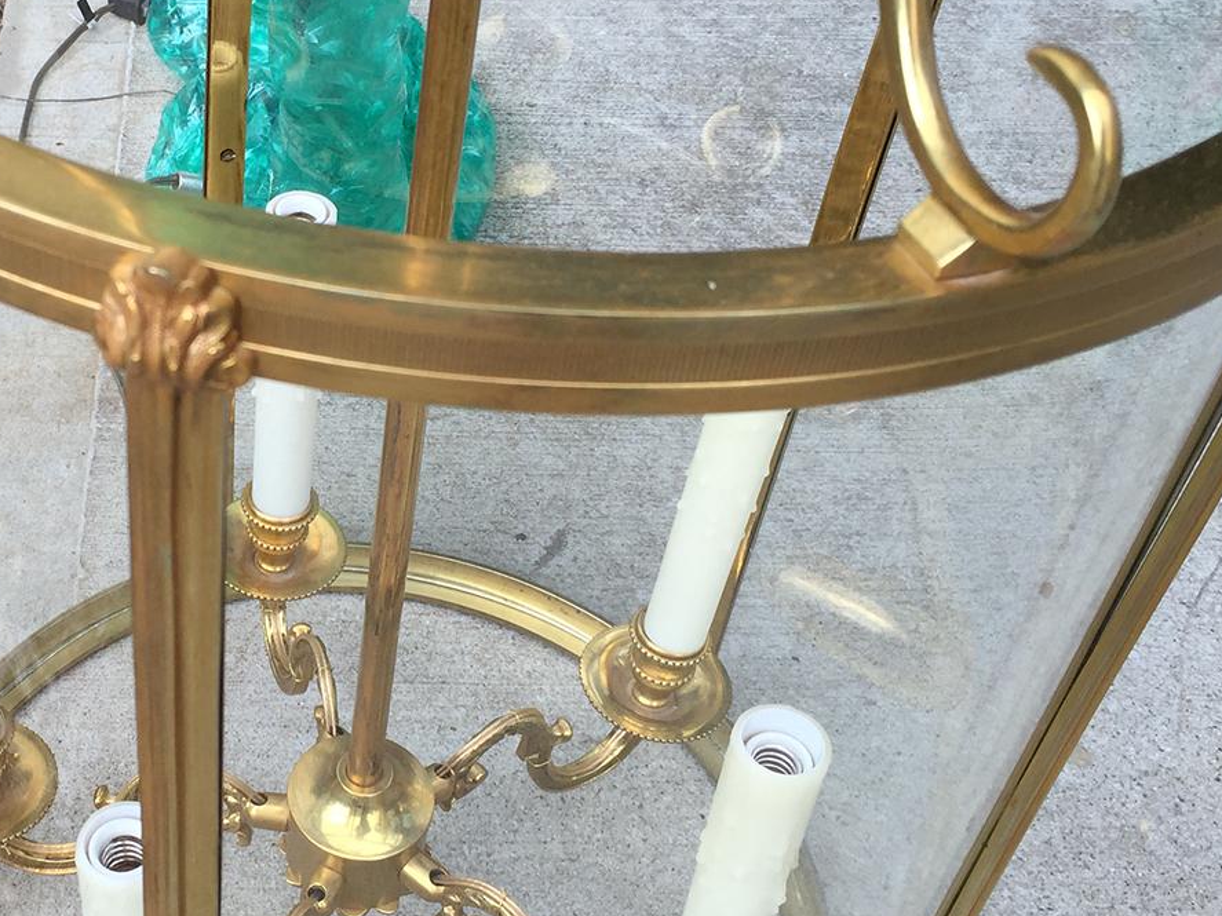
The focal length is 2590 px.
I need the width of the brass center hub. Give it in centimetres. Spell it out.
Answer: Seven centimetres
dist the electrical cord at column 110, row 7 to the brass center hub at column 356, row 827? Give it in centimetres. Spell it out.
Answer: Fifty-seven centimetres
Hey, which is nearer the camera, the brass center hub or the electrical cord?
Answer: The brass center hub
